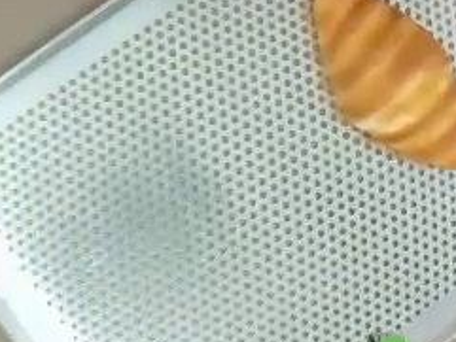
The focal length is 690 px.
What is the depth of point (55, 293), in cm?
42.5
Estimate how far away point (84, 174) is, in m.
0.423
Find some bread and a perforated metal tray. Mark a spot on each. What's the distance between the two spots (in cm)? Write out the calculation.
Bread: pixel (392, 82), depth ≈ 38.1 cm
Perforated metal tray: pixel (157, 201), depth ≈ 42.5 cm
Offset across the image ≈ 15.3 cm
Depth offset = 42.5 − 38.1 = 4.4 cm
Total distance = √(offset across the image² + depth offset²) = √(15.3² + 4.4²) = 15.9 cm
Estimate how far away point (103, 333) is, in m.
0.426
